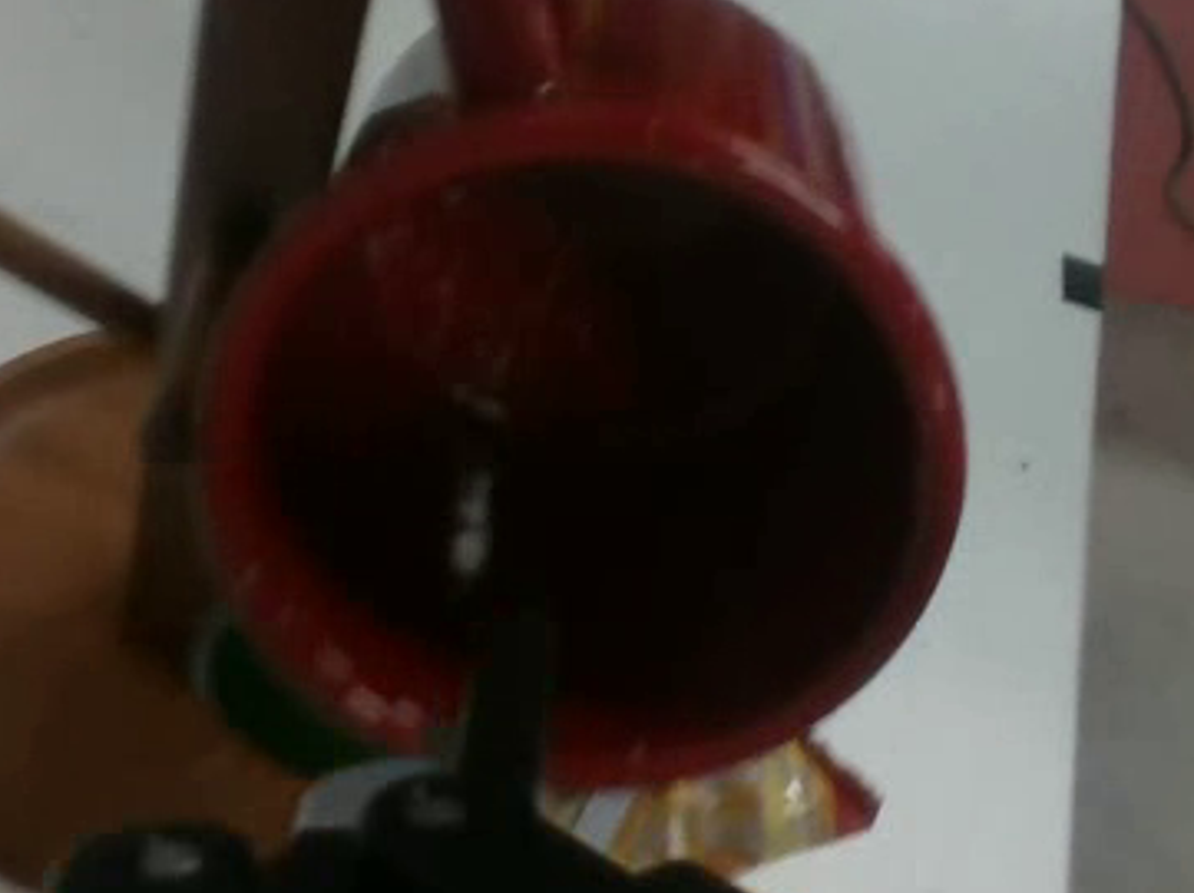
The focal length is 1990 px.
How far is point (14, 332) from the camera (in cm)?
51.5
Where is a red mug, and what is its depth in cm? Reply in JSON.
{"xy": [590, 352], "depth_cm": 34.1}
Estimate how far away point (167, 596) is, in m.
0.44
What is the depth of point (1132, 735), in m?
1.18
